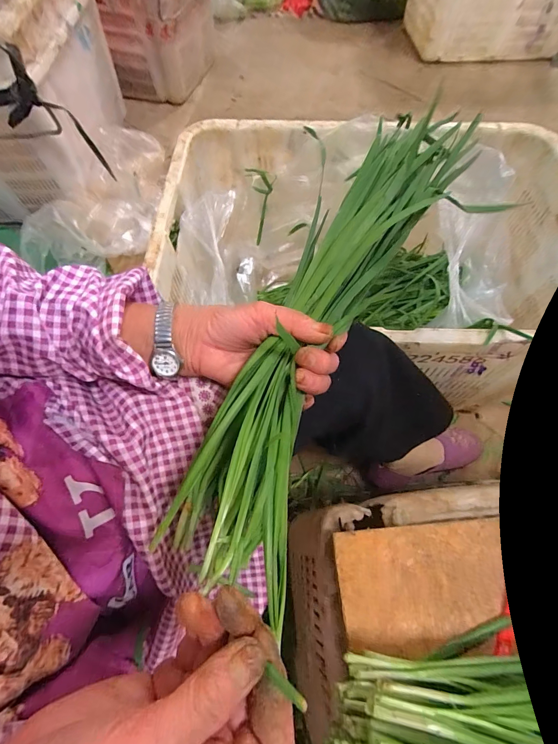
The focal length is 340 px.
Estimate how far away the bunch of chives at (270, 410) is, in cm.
25.9
